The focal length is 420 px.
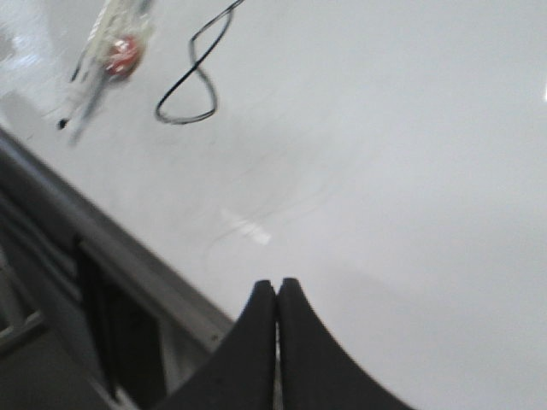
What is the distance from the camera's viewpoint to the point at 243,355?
7.7 centimetres

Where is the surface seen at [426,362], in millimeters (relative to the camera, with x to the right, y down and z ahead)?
(58, 65, 164)

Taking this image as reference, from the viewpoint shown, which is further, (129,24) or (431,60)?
(129,24)

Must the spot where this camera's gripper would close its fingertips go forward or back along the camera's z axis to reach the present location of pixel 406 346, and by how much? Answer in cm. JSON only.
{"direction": "forward", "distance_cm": 5.2}

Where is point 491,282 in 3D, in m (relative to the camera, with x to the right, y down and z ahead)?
(0.082, 0.033, 0.161)

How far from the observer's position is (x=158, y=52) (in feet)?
0.946

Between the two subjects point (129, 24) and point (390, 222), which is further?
point (129, 24)

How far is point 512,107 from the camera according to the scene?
17.3 cm

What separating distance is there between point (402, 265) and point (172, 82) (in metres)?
0.186

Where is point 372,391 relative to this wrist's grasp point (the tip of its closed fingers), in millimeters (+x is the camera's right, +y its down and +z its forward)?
(14, -2, -54)

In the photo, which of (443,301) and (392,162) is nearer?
(443,301)

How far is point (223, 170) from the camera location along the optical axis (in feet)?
0.771

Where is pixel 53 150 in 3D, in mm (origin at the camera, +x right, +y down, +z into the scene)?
(-169, -34, 320)

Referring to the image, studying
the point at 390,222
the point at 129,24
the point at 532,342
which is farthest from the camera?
the point at 129,24

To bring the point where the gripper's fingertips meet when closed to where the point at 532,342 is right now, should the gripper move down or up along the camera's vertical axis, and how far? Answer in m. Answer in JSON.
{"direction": "down", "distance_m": 0.020}

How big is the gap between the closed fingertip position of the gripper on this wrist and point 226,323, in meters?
0.100

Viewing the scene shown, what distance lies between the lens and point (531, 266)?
15.7 centimetres

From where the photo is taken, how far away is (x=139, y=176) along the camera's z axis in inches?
10.46

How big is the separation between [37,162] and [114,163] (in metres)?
0.089

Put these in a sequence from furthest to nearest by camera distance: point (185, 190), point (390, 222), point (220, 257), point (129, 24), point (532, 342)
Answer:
point (129, 24) > point (185, 190) > point (220, 257) > point (390, 222) > point (532, 342)

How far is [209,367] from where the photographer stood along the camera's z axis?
0.073 meters

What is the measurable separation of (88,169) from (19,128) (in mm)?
113

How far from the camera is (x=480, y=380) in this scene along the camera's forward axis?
155 mm

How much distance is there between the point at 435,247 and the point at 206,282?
0.116 metres

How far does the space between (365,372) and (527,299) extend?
115 mm

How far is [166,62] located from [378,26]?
0.471 feet

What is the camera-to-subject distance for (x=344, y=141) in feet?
0.669
